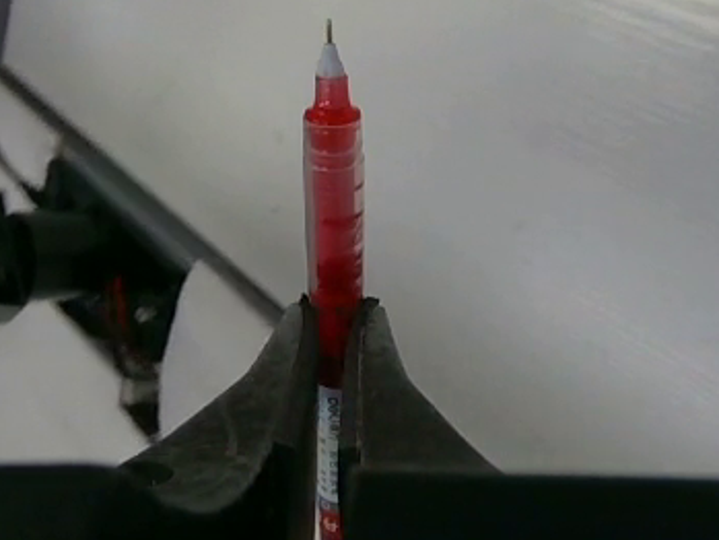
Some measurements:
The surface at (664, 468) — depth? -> 299 millimetres.
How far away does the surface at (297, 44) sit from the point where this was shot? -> 429 millimetres.
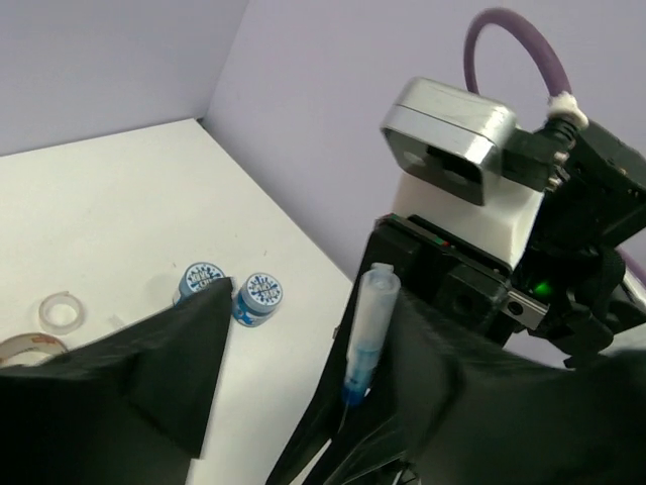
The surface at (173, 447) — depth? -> 95 millimetres.
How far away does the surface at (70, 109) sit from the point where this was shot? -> 649 millimetres.
